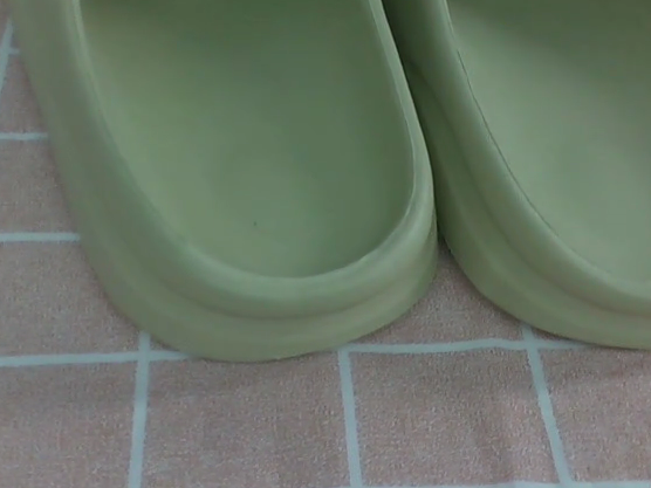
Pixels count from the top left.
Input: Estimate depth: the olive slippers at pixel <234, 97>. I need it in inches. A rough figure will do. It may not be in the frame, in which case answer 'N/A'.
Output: 12
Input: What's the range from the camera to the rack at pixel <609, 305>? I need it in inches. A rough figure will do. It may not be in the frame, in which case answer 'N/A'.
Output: N/A
